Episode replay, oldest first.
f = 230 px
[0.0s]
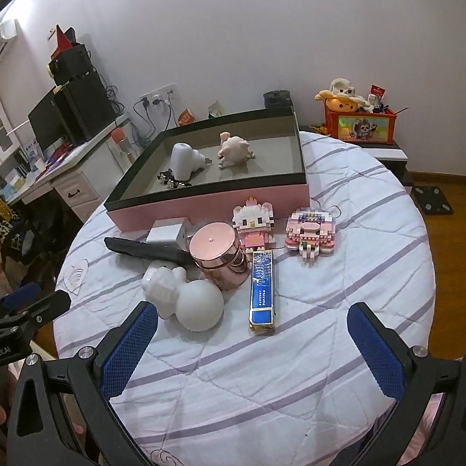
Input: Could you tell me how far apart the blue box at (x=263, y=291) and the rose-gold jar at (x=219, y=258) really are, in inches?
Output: approximately 1.9 in
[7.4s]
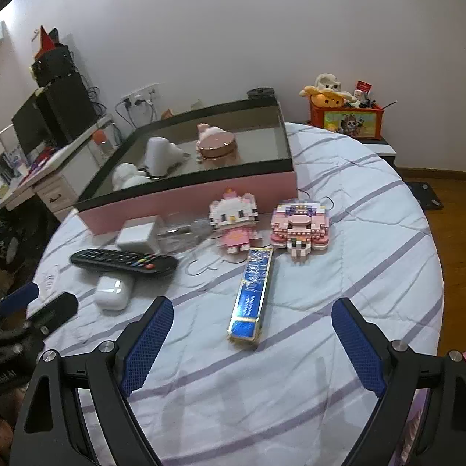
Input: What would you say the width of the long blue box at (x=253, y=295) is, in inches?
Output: approximately 0.8 in
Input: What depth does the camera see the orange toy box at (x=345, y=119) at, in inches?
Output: approximately 32.4 in
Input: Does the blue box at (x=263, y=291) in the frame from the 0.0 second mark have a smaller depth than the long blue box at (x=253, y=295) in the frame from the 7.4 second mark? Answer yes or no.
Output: no
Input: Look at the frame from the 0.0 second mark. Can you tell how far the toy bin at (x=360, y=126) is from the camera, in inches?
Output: approximately 33.0 in
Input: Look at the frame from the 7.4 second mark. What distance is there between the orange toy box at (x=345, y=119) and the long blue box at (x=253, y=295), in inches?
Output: approximately 37.9 in
